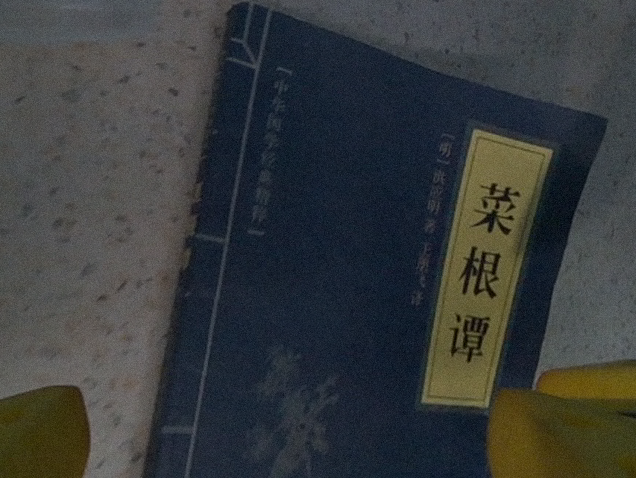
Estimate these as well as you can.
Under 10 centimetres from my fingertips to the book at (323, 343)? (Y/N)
Y
